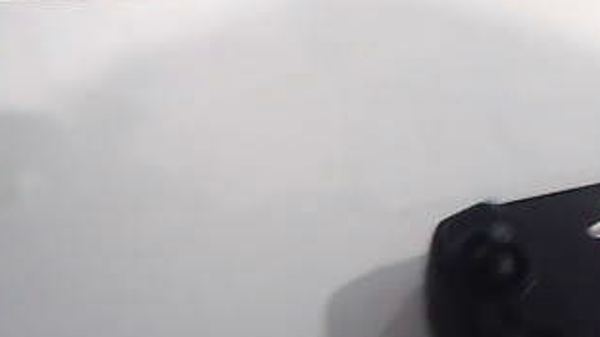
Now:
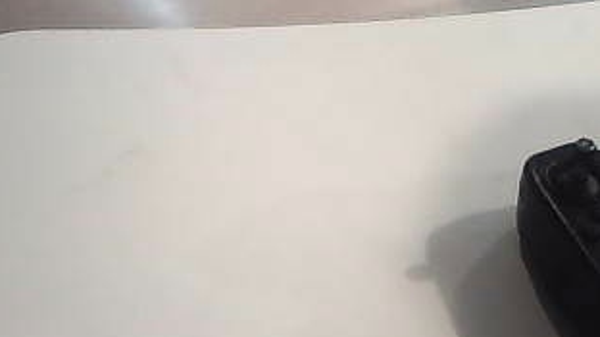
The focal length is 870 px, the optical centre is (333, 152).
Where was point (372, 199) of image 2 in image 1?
[265, 249]
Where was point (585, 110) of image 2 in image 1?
[505, 117]
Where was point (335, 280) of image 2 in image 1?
out of view
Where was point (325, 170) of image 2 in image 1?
[213, 209]
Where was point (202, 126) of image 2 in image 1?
[69, 147]
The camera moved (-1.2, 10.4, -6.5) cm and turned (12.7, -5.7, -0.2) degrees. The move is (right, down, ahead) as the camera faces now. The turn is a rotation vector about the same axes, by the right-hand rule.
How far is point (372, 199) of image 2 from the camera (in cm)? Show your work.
In image 1: (265, 249)
Lens distortion: small
Corrected for the turn = (265, 249) rotated by (-12.7, 5.7, 0.2) degrees = (350, 452)
Shift in y = 452 - 199 = 253 px
Pixels from centre = 452 - 152 = 300 px
Depth = (focal length · move down - pixels from centre · move ahead) / shift = (870 · 10.4 - 300 · (-6.5)) / 253 = (9048 - (-1950)) / 253 = 10998 / 253 = 43.5 cm
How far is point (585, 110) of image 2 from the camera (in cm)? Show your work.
In image 1: (505, 117)
Lens distortion: small
Corrected for the turn = (505, 117) rotated by (-12.7, 5.7, 0.2) degrees = (601, 314)
Shift in y = 314 - 110 = 204 px
Pixels from centre = 314 - 152 = 162 px
Depth = (focal length · move down - pixels from centre · move ahead) / shift = (870 · 10.4 - 162 · (-6.5)) / 204 = (9048 - (-1053)) / 204 = 10101 / 204 = 49.5 cm
